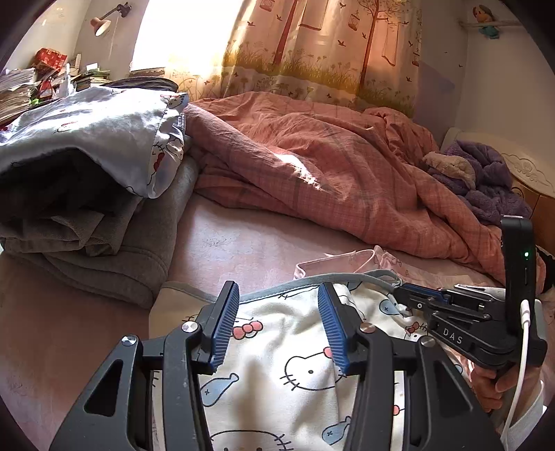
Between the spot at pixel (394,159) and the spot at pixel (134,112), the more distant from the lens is the spot at pixel (394,159).
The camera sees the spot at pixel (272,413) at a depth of 0.090m.
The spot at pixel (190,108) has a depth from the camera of 0.328m.
